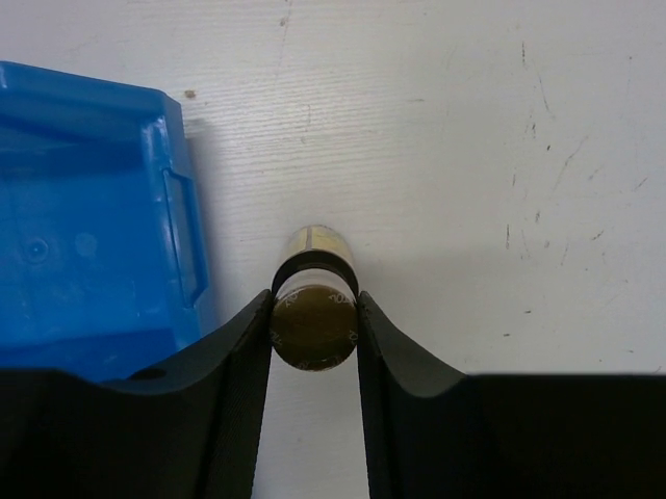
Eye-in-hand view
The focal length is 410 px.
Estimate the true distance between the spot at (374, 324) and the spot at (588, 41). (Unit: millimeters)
Best guess: 272 mm.
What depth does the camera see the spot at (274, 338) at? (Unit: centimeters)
The depth is 12.5 cm.
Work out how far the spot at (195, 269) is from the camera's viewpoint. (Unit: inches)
Maybe 9.2 in.
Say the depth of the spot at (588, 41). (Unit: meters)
About 0.264 m.
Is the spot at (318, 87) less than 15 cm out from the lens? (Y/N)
N
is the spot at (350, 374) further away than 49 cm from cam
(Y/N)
N
